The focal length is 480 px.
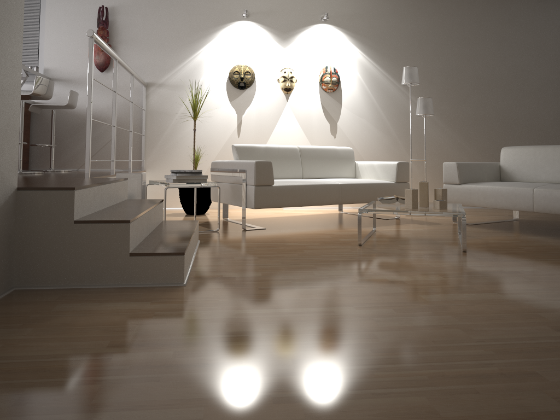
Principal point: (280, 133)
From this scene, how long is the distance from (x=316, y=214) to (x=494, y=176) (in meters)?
1.84

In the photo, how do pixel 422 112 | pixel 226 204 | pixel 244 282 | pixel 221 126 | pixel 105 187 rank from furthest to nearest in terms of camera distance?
pixel 221 126 > pixel 422 112 > pixel 226 204 > pixel 105 187 > pixel 244 282

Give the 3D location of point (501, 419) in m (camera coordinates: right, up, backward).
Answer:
(0.50, -0.65, -1.08)

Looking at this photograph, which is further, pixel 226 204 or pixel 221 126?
pixel 221 126

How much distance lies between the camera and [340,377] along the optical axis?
1285 millimetres

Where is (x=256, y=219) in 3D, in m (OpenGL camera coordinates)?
(-0.24, -0.85, -4.76)

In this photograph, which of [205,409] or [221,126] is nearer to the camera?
[205,409]

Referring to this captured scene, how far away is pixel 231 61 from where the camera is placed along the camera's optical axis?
5823 mm

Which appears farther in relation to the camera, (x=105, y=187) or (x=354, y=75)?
(x=354, y=75)

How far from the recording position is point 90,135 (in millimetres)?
3378

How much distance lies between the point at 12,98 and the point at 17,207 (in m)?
0.49

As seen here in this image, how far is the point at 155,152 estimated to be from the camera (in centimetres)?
566

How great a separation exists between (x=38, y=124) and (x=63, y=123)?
28cm

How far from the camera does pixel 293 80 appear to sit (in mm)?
5799

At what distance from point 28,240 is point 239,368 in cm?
132

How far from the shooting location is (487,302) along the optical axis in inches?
78.3

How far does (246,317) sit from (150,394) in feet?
2.03

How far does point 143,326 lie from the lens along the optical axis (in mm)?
1672

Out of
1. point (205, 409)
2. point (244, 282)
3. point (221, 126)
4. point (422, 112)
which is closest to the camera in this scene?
point (205, 409)

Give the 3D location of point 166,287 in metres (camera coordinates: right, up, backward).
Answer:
(-0.52, -0.70, -2.17)

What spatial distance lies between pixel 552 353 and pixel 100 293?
1.72 metres

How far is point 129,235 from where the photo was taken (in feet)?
7.24

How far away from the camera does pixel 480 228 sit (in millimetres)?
4172
